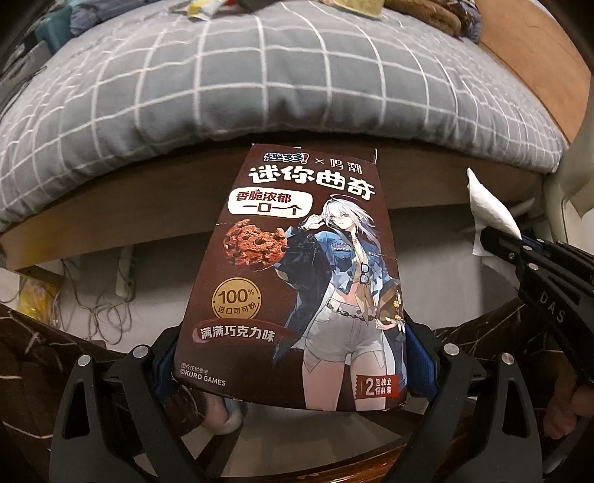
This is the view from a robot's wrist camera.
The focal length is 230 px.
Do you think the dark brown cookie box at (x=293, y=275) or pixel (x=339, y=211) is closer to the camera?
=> the dark brown cookie box at (x=293, y=275)
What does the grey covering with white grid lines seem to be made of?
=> It seems to be made of soft woven fabric.
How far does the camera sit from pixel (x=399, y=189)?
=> 32.5cm
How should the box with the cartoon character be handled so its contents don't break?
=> Grip gently without squeezing.
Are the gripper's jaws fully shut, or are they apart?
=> The jaws are apart, with one on each side of the box.
